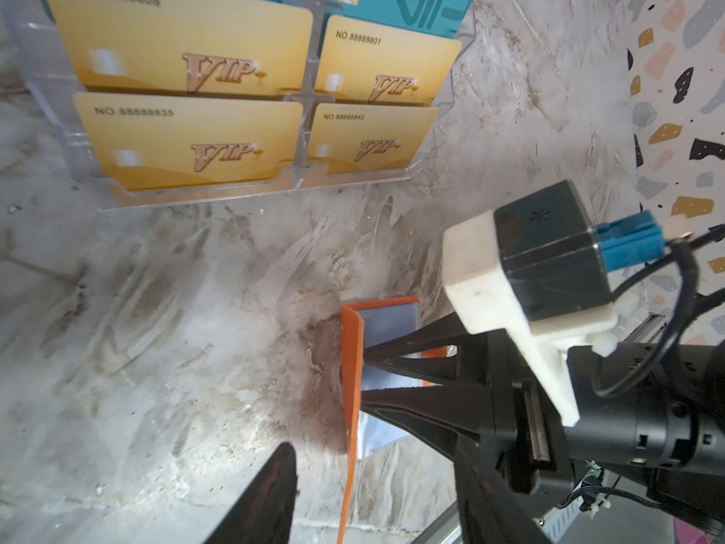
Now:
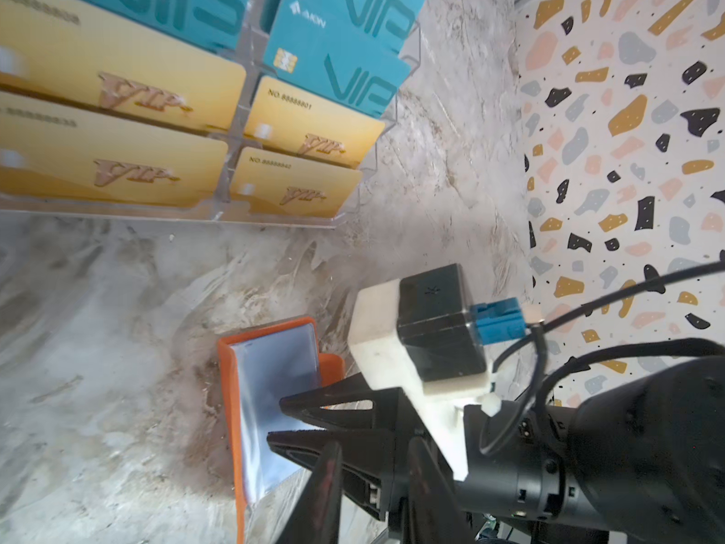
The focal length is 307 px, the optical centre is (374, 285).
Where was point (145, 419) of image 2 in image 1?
[265, 377]
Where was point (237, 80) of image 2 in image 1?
[305, 28]
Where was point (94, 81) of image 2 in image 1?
[180, 65]
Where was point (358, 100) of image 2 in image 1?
[430, 21]
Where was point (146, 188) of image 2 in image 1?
[236, 166]
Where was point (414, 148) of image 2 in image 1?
[488, 69]
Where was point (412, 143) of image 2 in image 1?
[486, 64]
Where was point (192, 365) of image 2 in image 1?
[296, 329]
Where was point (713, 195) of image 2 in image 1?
out of view
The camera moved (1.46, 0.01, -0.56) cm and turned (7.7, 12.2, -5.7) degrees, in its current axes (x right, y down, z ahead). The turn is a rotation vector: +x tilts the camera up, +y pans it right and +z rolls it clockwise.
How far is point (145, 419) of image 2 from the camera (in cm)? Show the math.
Same point in image 1: (265, 377)
Lens distortion: small, but non-square pixels can throw off triangulation
Estimated depth ≈ 16.8 cm
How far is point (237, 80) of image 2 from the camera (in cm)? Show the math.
Same point in image 1: (305, 28)
Lens distortion: small, but non-square pixels can throw off triangulation
Estimated depth ≈ 14.1 cm
